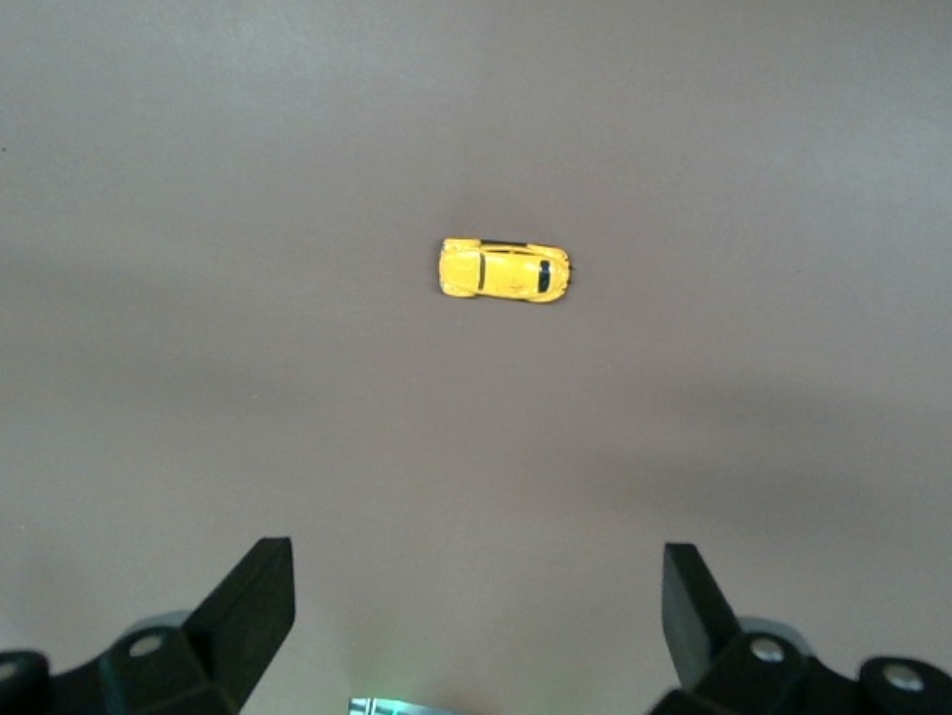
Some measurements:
Project the fingertip-to-yellow beetle car at (493, 267) vector onto the approach axis: how long is it?
A. 0.200 m
B. 0.346 m
B
Are you pointing at the yellow beetle car at (493, 267) closely enough that the miss is under 0.03 m?
A. No
B. Yes
A
